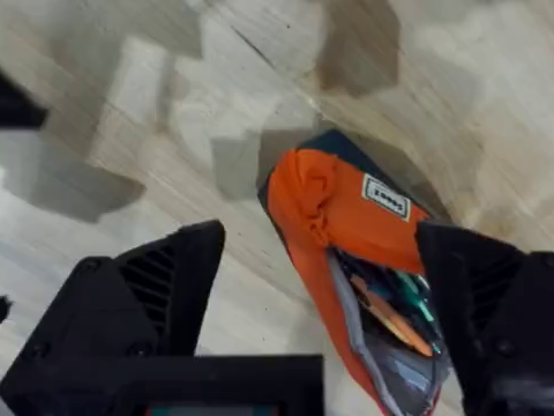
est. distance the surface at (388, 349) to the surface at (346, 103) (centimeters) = 19.4
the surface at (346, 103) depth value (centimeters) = 28.2
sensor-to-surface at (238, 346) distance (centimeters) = 38.5
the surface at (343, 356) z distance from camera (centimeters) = 28.2
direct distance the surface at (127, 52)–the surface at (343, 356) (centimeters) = 24.2
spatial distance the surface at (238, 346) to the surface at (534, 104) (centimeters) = 30.8
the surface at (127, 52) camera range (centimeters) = 27.5
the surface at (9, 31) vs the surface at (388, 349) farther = surface at (388, 349)
